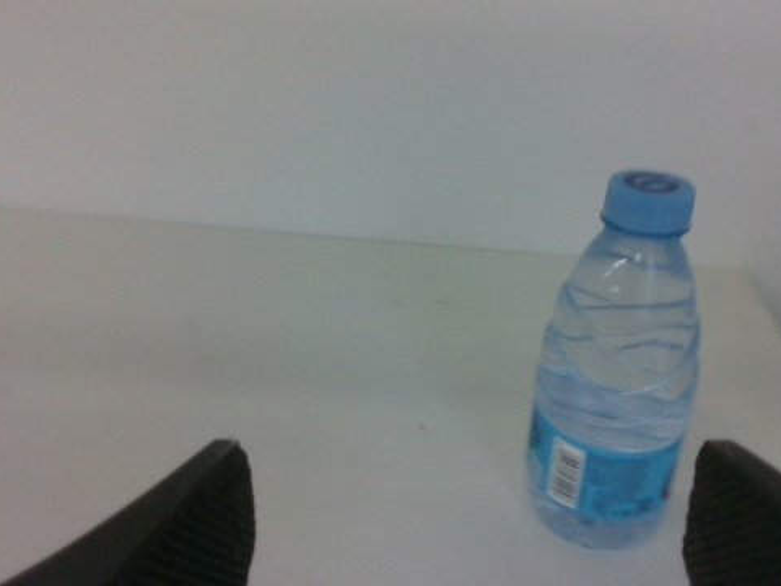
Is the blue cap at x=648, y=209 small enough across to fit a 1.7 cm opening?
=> No.
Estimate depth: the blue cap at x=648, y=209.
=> Roughly 25.6 cm.
